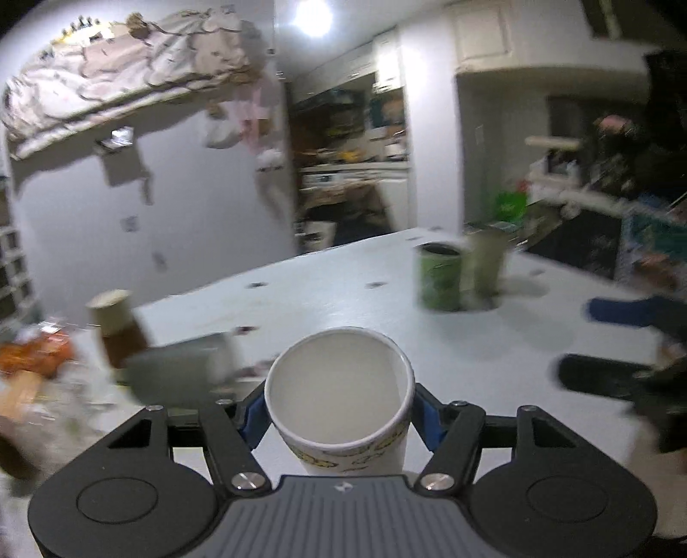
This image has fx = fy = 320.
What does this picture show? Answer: A black gripper holds a pale cup in front of a white table with several containers on it, with a kitchen area in the background.
Let me know the depth of pixel (341, 458). In inches, please. Answer: 4.3in
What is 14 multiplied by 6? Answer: 14 multiplied by 6 is 84.
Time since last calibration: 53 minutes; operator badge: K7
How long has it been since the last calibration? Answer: It has been 53 minutes since the last calibration.
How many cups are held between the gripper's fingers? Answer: Just one
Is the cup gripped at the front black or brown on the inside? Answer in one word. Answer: White
What is the direct line distance between the white table at pixel (494, 343) and pixel (540, 256) (inches)? Answer: 59.7in
